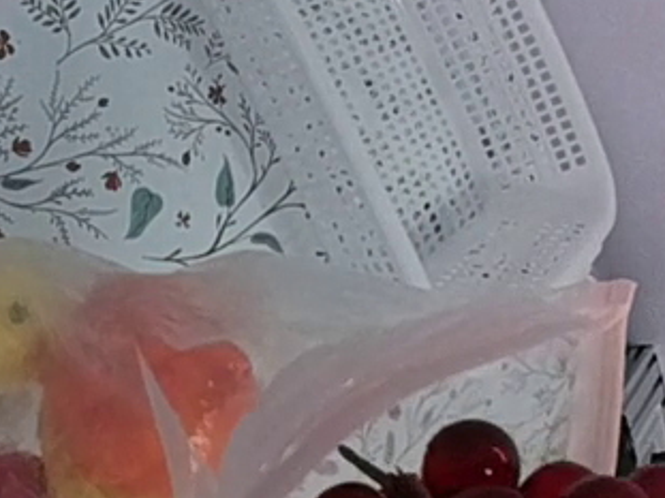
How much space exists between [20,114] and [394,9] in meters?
0.334

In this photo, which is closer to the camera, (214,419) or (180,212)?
(214,419)

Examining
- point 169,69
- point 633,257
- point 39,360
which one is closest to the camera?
point 39,360

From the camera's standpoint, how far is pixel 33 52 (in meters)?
0.373

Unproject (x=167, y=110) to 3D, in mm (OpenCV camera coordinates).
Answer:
(-99, -84, 427)

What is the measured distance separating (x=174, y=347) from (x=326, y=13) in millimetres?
376

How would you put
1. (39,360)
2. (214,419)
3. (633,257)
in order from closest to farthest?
(214,419), (39,360), (633,257)

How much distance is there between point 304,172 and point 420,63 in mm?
193

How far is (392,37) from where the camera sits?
57.3 cm

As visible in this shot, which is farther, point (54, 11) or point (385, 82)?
point (385, 82)

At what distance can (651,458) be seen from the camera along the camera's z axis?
757 millimetres

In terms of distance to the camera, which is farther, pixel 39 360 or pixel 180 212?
pixel 180 212

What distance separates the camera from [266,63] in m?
0.416

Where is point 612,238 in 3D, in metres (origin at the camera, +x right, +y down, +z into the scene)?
(0.312, -0.008, 0.775)

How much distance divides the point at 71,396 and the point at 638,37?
2.100 ft

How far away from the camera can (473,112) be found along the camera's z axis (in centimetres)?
60.3

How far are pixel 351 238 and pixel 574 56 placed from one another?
409 millimetres

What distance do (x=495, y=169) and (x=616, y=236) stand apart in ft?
0.798

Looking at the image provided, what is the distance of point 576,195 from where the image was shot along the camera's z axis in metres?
0.573

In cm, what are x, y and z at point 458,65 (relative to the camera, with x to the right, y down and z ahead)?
(10.8, -15.2, 59.4)

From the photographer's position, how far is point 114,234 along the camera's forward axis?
0.392m

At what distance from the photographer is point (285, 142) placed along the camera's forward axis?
1.489 feet

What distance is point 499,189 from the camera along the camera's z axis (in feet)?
1.999
